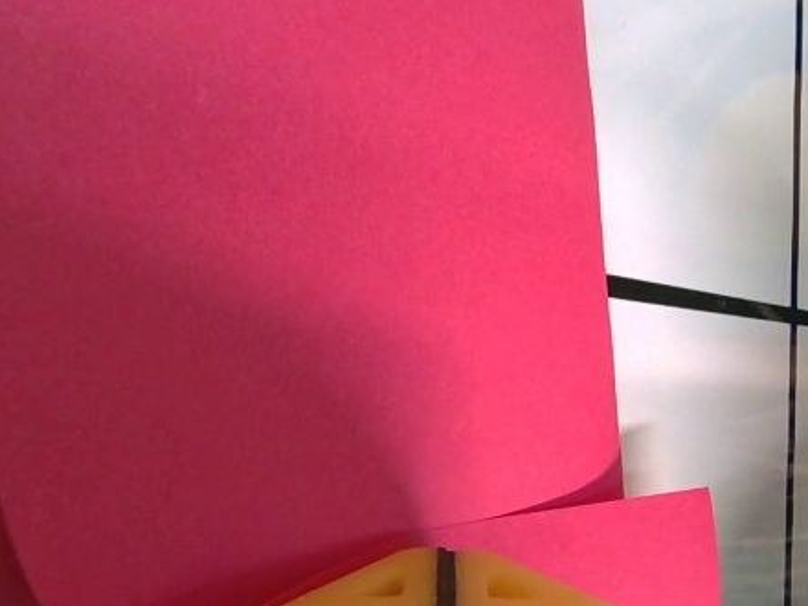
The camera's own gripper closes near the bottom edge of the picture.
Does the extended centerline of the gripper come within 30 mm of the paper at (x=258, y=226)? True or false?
false
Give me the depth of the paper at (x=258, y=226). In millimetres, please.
around 82 mm
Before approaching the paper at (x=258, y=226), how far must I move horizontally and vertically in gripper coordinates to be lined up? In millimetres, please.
22 mm left, 45 mm up
